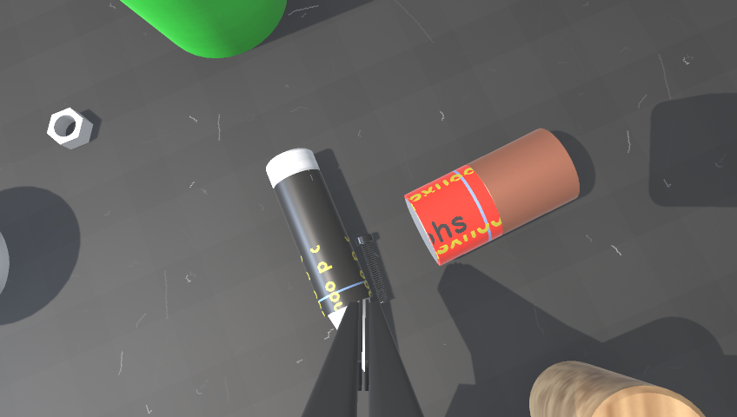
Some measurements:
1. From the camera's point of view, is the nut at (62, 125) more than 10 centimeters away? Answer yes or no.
Yes
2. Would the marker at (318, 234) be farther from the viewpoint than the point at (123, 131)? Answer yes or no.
No
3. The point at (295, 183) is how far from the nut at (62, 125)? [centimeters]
10.1 centimeters
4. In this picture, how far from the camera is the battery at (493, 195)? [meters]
0.159 meters
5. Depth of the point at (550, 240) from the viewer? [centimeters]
18.1 centimeters
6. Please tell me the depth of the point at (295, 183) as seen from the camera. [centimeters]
17.4 centimeters
